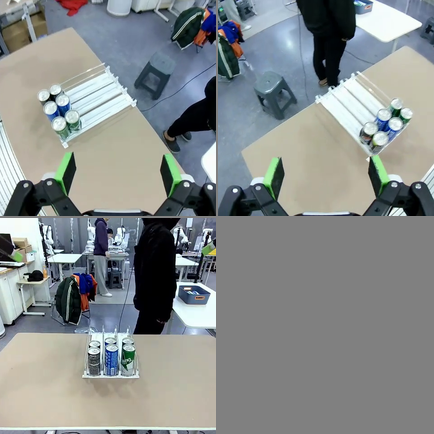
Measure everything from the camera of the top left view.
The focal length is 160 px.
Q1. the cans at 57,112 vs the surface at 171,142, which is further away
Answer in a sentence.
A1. Between the cans at 57,112 and the surface at 171,142, the greater distance from the camera belongs to the surface at 171,142.

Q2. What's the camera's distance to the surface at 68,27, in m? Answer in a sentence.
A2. The estimated depth of the surface at 68,27 from the camera is 2.191m.

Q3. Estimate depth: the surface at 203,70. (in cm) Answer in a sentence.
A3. The surface at 203,70 appears at a camera distance of 216.3cm.

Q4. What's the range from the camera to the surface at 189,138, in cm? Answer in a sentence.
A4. From the lens, the surface at 189,138 is about 162.3cm away.

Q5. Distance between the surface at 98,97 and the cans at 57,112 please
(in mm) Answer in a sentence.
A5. The distance from the surface at 98,97 to the cans at 57,112 is 233mm.

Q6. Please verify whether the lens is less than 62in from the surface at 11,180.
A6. Yep

